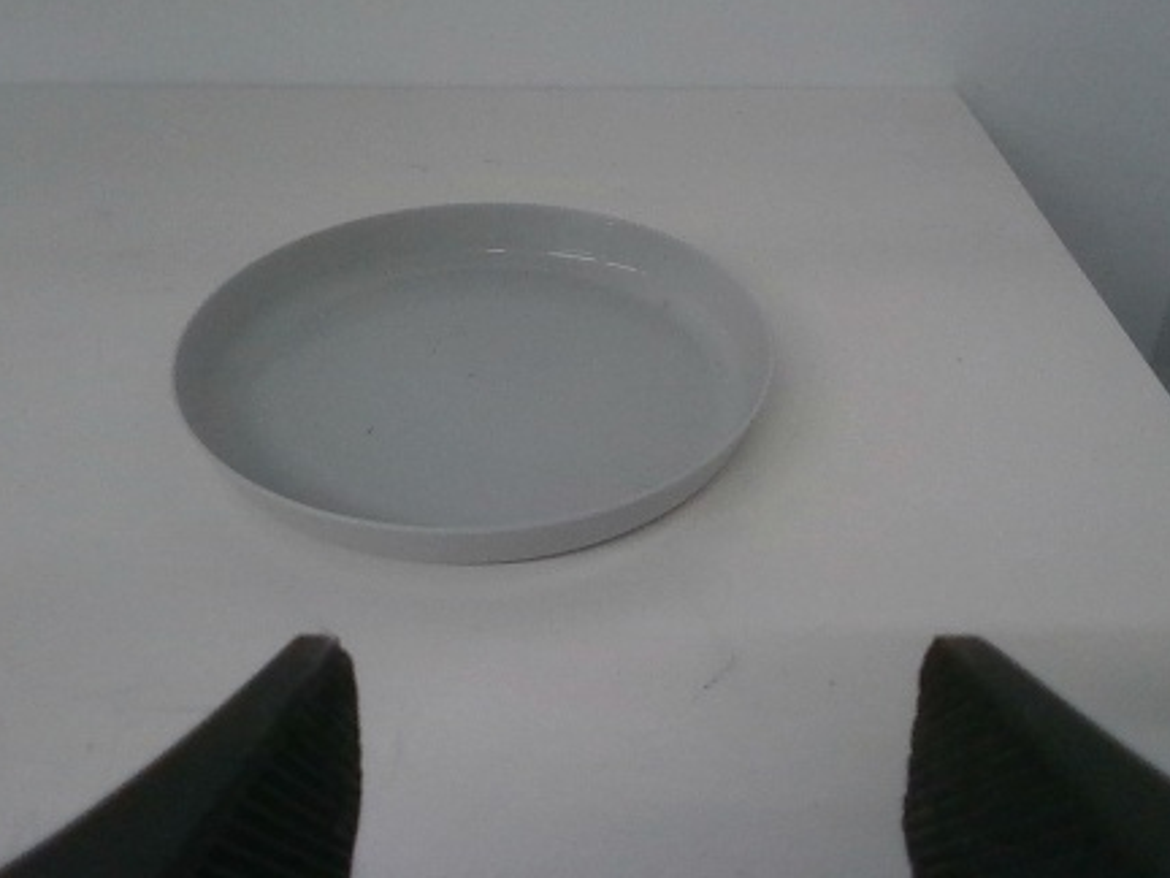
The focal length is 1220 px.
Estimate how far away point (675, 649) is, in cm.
31.4
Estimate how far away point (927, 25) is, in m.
0.606
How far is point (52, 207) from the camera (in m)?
0.509
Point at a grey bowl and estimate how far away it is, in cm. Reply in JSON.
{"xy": [475, 378], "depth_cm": 40.8}
